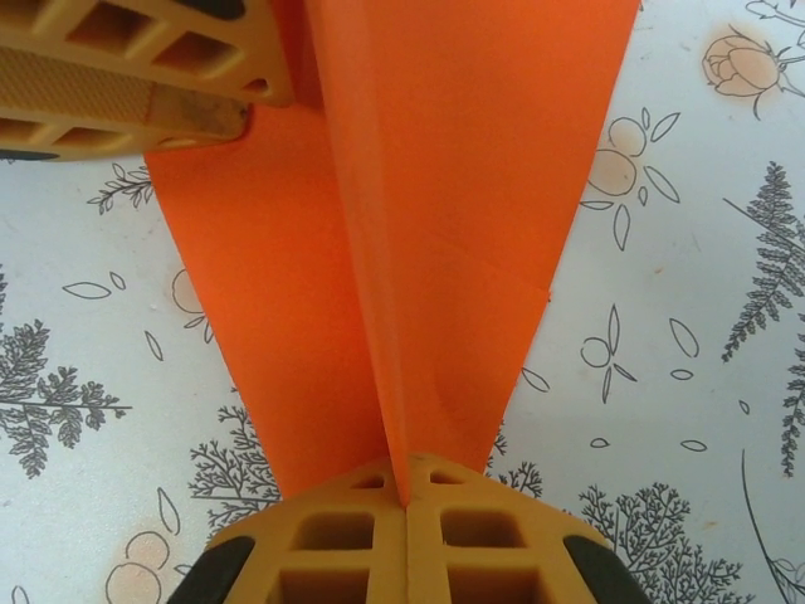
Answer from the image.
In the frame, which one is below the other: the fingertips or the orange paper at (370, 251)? the fingertips
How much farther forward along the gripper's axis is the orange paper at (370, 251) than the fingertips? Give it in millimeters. 27mm
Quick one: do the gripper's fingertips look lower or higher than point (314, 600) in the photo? higher
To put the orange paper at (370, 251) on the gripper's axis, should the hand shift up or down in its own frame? up
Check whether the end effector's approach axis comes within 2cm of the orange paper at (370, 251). no
